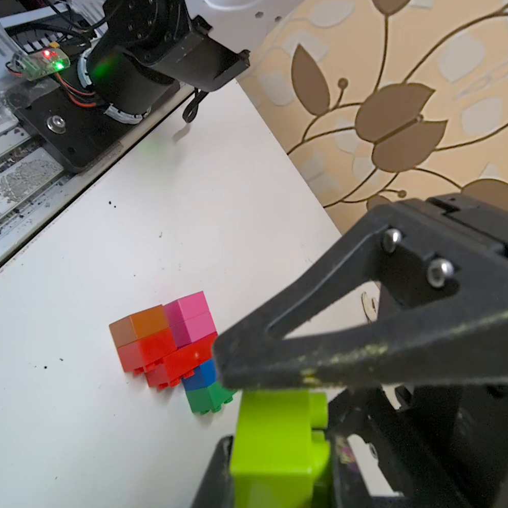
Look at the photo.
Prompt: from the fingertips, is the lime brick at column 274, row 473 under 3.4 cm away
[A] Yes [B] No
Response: A

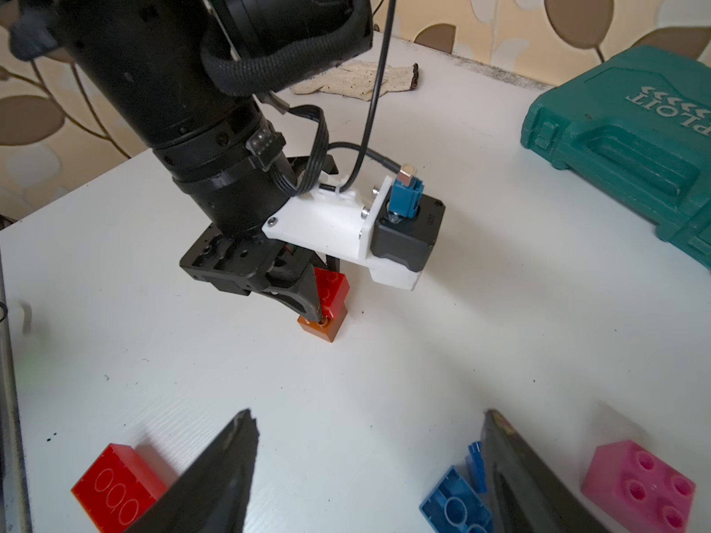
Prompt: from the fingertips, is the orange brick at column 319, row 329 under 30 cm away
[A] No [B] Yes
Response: B

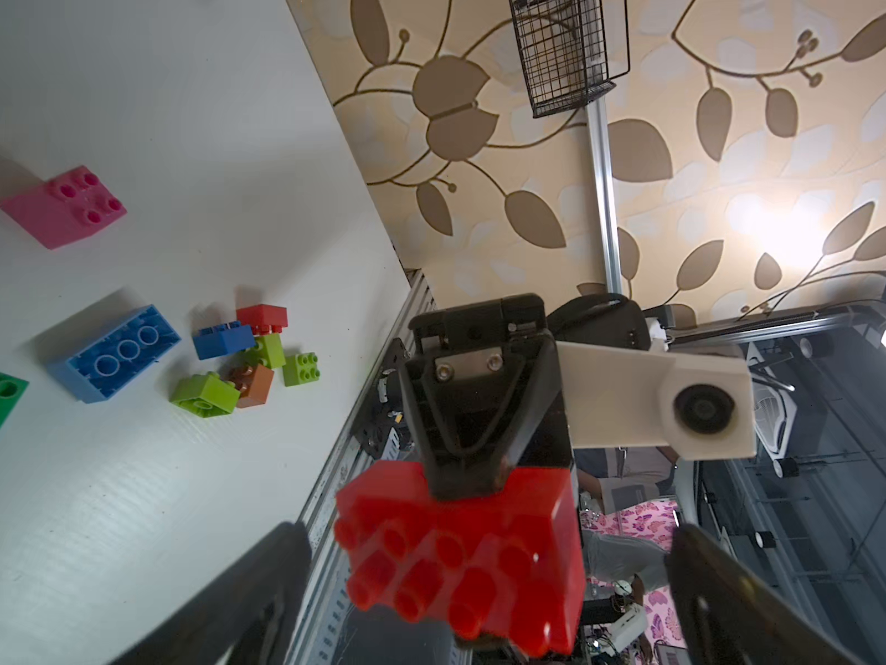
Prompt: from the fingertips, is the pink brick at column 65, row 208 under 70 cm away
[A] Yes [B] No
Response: A

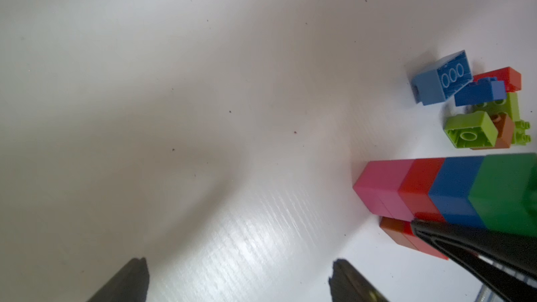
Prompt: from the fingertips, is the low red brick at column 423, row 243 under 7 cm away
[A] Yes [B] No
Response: B

